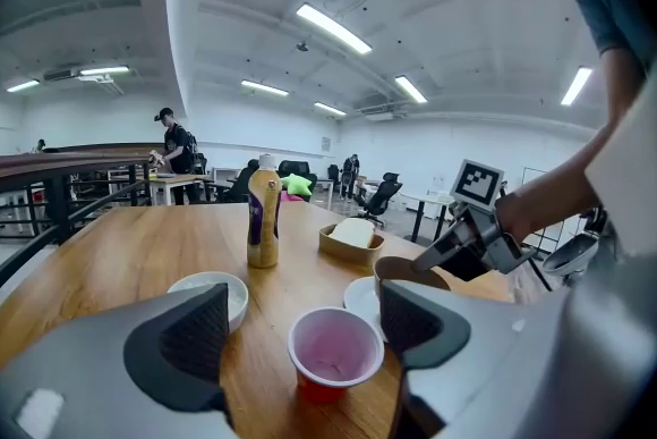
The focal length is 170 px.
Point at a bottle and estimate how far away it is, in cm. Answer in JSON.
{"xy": [265, 219], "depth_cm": 29.9}
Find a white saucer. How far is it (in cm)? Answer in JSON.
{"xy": [359, 302], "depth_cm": 24.1}
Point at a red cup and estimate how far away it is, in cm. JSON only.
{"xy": [335, 353], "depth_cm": 13.4}
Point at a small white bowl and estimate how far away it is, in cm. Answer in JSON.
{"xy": [237, 300], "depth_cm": 18.9}
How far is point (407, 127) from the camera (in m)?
4.67
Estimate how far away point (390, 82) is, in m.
3.73
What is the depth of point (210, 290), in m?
0.07
